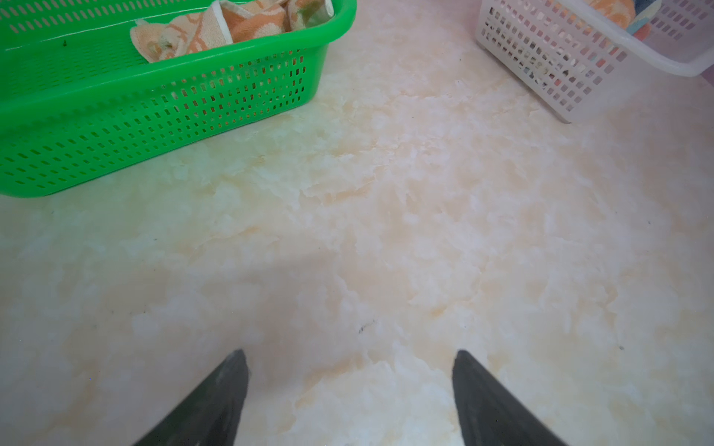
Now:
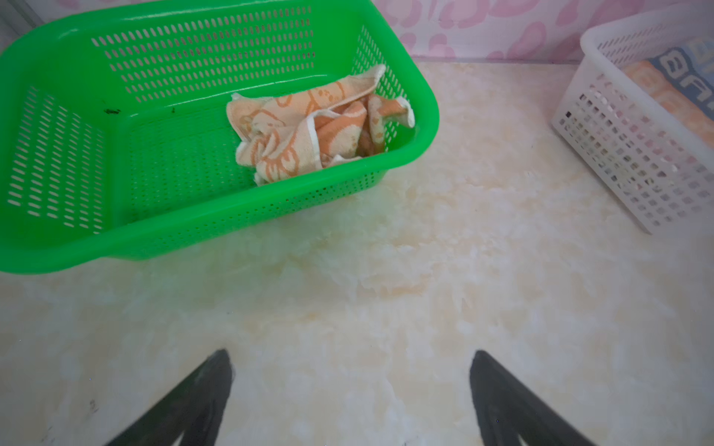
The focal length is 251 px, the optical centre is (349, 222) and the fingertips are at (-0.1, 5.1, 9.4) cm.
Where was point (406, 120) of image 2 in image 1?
[324, 9]
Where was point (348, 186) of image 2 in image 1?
[276, 91]
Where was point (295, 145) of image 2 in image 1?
[203, 36]
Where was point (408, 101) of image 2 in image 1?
out of view
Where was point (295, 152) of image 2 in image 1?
[204, 43]
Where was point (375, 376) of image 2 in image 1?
[326, 274]
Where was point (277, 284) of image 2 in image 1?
[210, 204]
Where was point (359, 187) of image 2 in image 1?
[289, 96]
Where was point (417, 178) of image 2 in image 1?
[353, 94]
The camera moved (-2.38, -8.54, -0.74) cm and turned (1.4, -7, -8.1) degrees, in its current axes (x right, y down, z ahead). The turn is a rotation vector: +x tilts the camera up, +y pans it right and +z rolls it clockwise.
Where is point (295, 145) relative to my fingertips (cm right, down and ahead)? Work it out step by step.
Same point in image 1: (203, 36)
Lens distortion: small
Corrected for the turn = (203, 36) rotated by (-1.4, 7, 8.1) degrees = (268, 40)
Disparity in y = 40 − 145 = -105 px
Pixels from centre = 40 − 222 = -182 px
Depth = (focal length × move down − pixels from centre × move ahead) ÷ disparity = (251 × (-8.54) − (-182) × (-0.74)) ÷ (-105) = (-2143.54 − 134.68) ÷ (-105) = -2278.22 ÷ (-105) = 21.7 cm
Right of the camera ≈ -4.6 cm
Down from the camera ≈ -6.2 cm
From the fingertips = (right, down, depth) − fingertips = (-4.6, -6.2, 21.7) − (-0.1, 5.1, 9.4) = (-4.5, -11.3, 12.3) cm
Between the fingers? no
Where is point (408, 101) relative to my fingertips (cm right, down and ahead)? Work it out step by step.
Same point in image 1: out of view, so can't triangulate
Depth by eye ≈ 23.5 cm
Right of the camera ≈ 5.6 cm
Down from the camera ≈ -10.6 cm
From the fingertips = (right, down, depth) − fingertips = (5.6, -10.6, 23.5) − (-0.1, 5.1, 9.4) = (5.7, -15.7, 14.1) cm
Between the fingers? no
